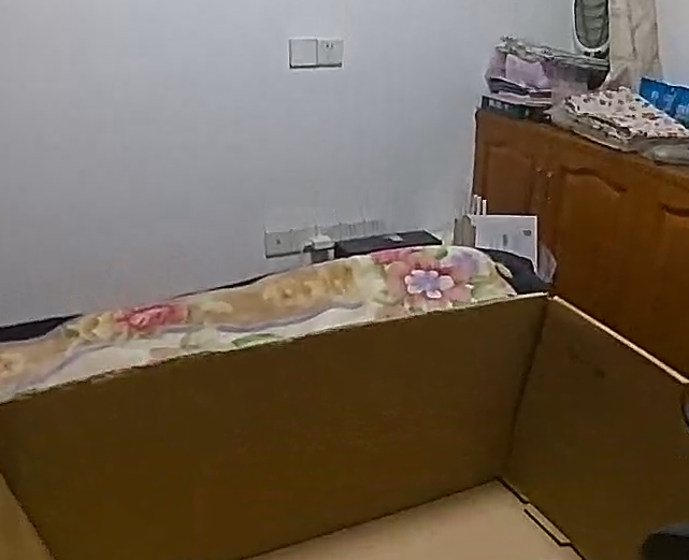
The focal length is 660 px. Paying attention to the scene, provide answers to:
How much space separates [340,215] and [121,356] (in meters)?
1.23

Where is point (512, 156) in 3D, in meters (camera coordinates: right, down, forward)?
(0.543, -0.420, 2.106)

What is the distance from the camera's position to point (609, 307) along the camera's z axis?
1779 millimetres

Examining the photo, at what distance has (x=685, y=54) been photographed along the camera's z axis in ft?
5.94

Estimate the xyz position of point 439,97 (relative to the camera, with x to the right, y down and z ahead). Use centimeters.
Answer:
(31.2, -62.9, 217.4)

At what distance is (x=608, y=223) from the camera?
1.73 m

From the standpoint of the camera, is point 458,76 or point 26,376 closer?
point 26,376

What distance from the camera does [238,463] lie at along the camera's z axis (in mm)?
307

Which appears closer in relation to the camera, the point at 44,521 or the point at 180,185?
the point at 44,521

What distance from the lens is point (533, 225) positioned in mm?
2048

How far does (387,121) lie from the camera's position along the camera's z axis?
2128mm

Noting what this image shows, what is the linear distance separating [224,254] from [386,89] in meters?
0.74

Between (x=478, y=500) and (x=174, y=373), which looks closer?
(x=174, y=373)

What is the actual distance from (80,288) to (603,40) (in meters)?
1.91

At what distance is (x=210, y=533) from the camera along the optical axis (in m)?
0.31

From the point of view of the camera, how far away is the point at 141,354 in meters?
1.07

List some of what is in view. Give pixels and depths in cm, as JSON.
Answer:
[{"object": "open cardboard box", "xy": [264, 449], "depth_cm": 31.1}, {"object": "floral bedspread", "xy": [157, 331], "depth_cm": 114.2}]

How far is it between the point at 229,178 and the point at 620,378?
5.856 feet
